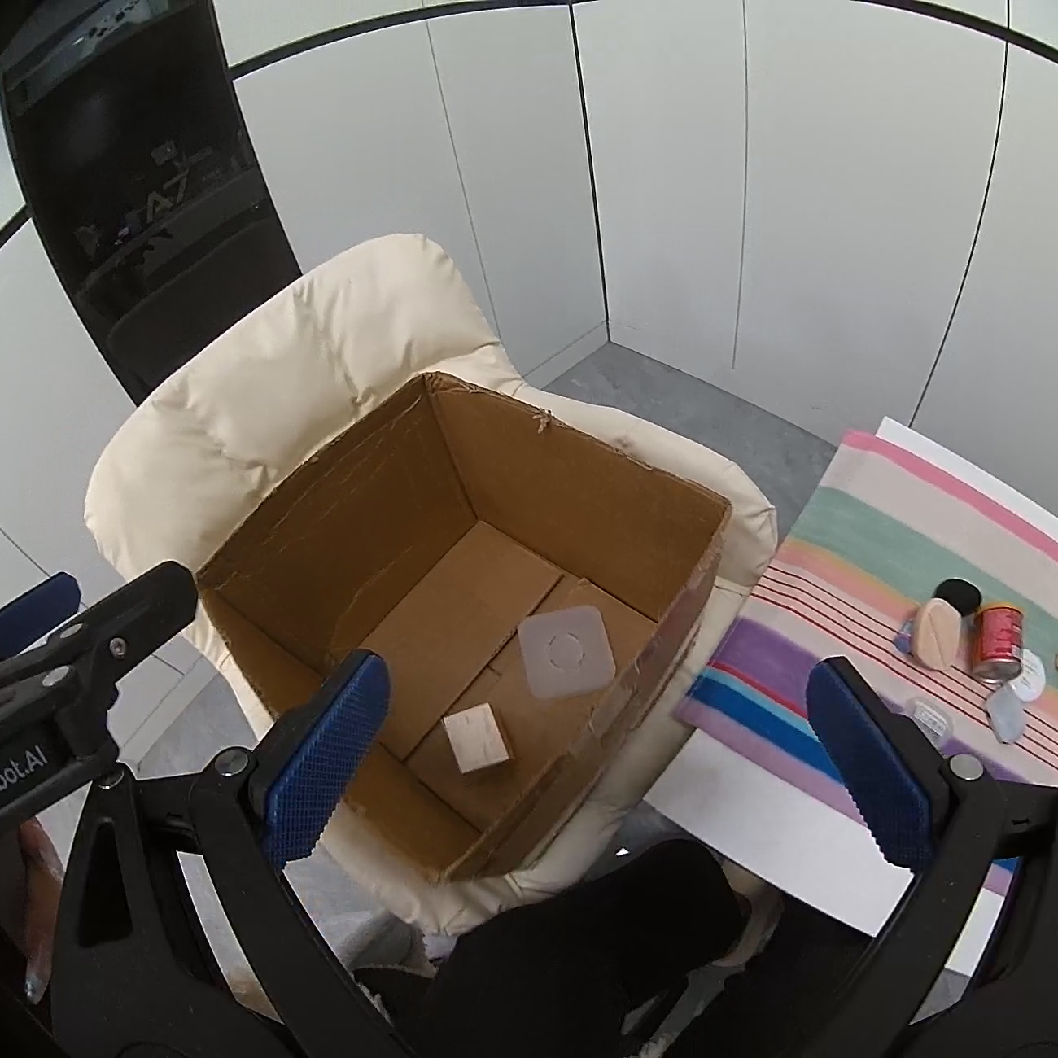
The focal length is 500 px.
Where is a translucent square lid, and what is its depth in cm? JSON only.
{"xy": [567, 651], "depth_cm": 44.7}
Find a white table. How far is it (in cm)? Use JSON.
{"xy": [771, 846], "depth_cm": 31.6}
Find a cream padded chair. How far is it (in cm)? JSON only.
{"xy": [267, 366], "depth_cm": 43.1}
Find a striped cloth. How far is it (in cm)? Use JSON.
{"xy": [877, 521], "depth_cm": 48.3}
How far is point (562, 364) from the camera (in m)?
1.392
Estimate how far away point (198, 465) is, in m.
0.387
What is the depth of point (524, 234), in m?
1.034
